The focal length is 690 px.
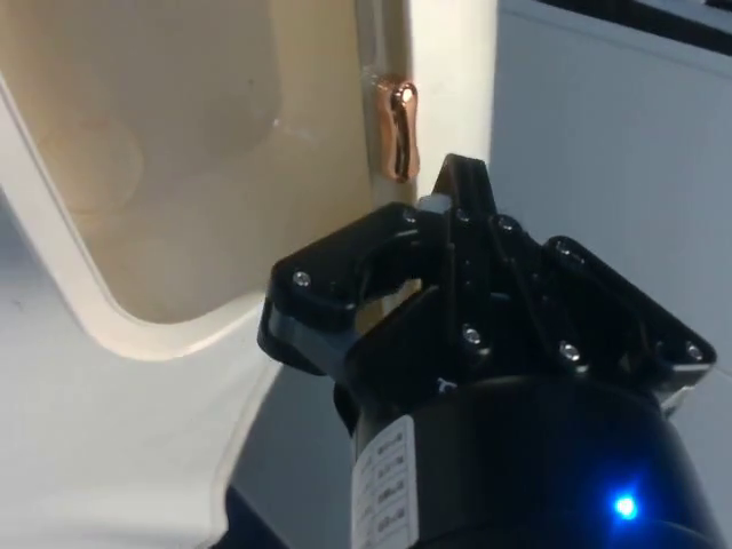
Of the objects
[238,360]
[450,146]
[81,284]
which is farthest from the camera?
[238,360]

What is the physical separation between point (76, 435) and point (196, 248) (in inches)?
8.11

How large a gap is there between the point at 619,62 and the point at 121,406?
2.953ft

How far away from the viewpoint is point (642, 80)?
108.0 centimetres

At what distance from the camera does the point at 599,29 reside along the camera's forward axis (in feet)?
3.581

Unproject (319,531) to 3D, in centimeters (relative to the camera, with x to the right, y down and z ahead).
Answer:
(-10.5, 52.7, 150.8)

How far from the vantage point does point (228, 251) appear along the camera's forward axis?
0.486 m

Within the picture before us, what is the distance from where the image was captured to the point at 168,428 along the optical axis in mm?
641

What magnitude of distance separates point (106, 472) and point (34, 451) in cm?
7.8

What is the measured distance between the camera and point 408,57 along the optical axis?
0.254 metres

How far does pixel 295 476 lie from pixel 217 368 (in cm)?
95.7

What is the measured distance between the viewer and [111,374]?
1.858 ft

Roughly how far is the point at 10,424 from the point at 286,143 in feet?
0.973

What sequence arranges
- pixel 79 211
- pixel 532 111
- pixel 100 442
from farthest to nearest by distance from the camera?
pixel 532 111 > pixel 100 442 > pixel 79 211

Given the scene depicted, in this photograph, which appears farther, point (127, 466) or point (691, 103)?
point (691, 103)

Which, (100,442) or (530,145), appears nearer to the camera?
(100,442)

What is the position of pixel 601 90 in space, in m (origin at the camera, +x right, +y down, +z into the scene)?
(0.369, -0.311, 1.112)

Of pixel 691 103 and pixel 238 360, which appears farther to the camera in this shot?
pixel 691 103

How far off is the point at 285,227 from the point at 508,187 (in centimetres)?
80.1

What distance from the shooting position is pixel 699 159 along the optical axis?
1.060 meters

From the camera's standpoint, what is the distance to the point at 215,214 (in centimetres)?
51.1

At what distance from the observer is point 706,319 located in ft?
3.580

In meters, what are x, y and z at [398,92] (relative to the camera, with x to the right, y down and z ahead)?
(0.011, -0.072, 0.258)
